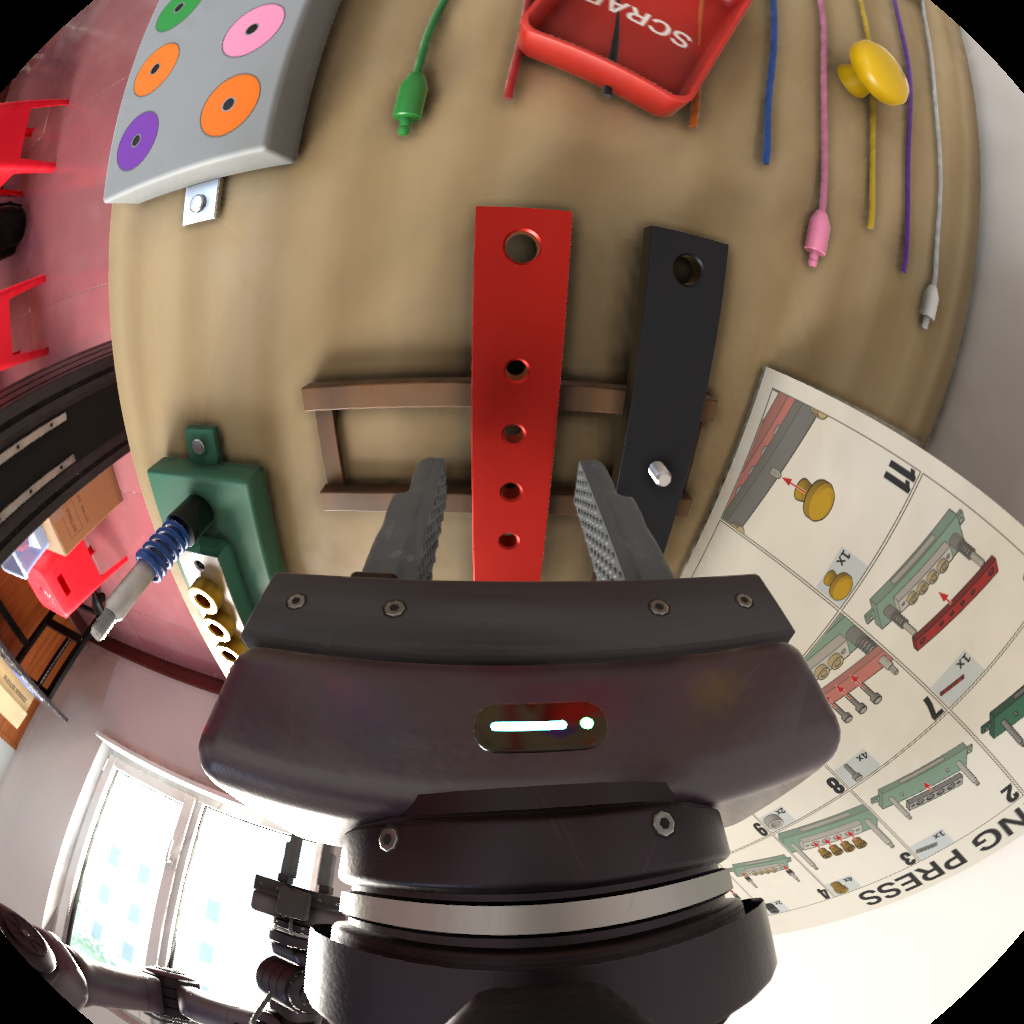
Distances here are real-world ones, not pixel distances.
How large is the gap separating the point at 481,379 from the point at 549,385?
1.09 inches

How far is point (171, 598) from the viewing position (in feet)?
4.481

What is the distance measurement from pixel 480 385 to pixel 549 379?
28mm

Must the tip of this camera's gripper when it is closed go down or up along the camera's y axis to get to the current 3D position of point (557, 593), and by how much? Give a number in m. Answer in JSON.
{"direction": "down", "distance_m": 0.029}

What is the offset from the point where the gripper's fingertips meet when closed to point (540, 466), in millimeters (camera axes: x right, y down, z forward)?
(13, -7, 12)

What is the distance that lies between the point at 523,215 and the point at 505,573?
168 millimetres

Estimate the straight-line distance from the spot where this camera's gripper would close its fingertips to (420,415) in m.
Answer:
0.058

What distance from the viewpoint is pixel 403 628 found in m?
0.066

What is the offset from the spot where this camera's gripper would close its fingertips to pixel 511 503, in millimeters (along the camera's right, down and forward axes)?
(0, 9, 22)

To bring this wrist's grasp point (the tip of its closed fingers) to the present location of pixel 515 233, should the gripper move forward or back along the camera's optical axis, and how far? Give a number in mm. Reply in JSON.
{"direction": "back", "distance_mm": 37}

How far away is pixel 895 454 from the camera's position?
0.382ft

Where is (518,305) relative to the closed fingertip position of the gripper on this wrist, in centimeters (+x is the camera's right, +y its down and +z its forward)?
(0.3, -6.5, -2.6)

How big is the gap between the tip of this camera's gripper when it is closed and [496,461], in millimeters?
15

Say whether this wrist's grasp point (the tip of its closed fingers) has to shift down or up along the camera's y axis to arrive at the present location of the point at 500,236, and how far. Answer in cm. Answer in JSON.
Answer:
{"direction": "up", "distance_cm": 8.8}

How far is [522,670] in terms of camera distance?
0.198 ft

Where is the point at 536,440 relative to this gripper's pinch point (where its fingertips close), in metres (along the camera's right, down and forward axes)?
(0.011, -0.017, 0.005)

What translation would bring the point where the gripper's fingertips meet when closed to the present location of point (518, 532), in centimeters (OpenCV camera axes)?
(0.3, 2.3, 3.1)

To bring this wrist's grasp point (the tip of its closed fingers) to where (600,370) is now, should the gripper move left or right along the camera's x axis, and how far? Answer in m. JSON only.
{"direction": "right", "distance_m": 0.041}

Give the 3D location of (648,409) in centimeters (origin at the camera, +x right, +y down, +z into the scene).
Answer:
(6.0, -4.5, 16.4)

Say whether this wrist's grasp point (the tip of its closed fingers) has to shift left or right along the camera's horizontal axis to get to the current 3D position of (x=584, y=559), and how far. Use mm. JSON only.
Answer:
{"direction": "right", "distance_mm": 43}
